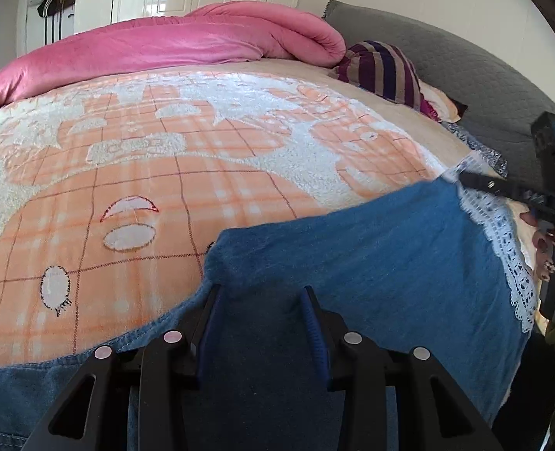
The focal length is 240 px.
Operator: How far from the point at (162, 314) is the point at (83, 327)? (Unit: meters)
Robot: Roughly 0.047 m.
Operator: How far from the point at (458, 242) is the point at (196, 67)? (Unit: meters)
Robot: Roughly 0.673 m.
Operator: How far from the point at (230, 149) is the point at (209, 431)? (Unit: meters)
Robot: Roughly 0.223 m.
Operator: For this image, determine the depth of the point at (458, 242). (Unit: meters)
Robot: It's about 0.179 m away.
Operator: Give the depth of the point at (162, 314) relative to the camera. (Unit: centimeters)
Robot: 10.6 cm from the camera.
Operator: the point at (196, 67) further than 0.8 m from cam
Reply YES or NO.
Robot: NO
